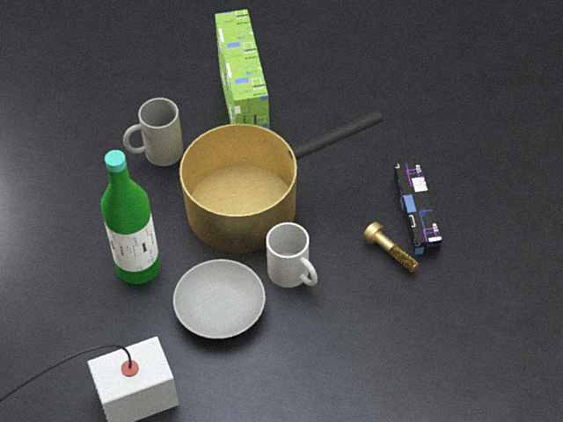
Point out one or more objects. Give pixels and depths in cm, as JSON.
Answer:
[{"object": "box", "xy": [241, 70], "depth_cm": 201.5}, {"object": "pot", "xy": [247, 181], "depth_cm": 207.6}]

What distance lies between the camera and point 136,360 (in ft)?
5.79

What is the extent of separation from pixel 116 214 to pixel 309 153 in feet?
1.22

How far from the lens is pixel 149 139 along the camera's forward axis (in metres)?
2.05

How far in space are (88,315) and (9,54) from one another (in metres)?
0.64

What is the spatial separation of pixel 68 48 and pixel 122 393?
2.740 ft

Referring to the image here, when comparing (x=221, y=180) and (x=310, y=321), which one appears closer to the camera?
(x=310, y=321)

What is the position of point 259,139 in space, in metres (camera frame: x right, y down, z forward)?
(-0.038, -0.127, 2.030)

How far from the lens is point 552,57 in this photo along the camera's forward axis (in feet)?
7.37

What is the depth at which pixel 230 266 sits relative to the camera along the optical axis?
1.94m

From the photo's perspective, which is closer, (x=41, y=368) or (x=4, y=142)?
(x=41, y=368)

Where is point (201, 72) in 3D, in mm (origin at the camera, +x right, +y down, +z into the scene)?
(-156, -271, 2239)

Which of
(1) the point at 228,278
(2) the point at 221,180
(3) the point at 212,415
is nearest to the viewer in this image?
(3) the point at 212,415

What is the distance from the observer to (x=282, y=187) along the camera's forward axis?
206.7 centimetres

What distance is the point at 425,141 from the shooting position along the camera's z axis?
6.986ft

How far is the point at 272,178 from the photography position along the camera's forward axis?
2.08 m

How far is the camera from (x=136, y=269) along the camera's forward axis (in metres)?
1.92

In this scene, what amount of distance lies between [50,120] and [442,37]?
31.05 inches
